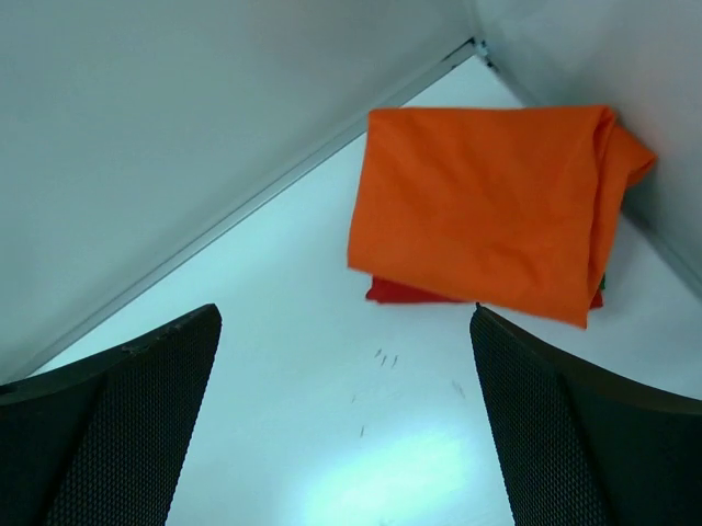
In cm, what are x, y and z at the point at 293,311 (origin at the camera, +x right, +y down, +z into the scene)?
(-8.8, 6.8, 56.4)

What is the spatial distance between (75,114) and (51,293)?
339 millimetres

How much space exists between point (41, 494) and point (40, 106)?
48.6cm

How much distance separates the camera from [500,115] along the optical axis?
42.3cm

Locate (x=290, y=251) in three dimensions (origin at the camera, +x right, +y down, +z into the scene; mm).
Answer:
(-98, -12, 597)

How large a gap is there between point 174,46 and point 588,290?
1.514 feet

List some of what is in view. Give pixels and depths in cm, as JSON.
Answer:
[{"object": "red t-shirt", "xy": [400, 292], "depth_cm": 47.5}, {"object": "wall", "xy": [166, 132], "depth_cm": 51.4}, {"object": "folded orange t-shirt", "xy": [483, 209], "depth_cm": 41.1}]

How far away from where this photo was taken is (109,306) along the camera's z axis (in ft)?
2.366

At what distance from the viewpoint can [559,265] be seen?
0.372 m

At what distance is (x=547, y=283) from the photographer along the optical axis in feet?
1.221

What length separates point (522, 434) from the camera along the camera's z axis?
0.334ft

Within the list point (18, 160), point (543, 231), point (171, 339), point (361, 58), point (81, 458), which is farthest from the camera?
point (361, 58)

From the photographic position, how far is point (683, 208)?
0.362 meters

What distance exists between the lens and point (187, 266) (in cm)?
67.3

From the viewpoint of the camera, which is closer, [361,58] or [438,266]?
[438,266]

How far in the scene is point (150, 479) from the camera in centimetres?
10.2

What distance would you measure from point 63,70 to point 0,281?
0.353 meters

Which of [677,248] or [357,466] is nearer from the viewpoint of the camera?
[677,248]
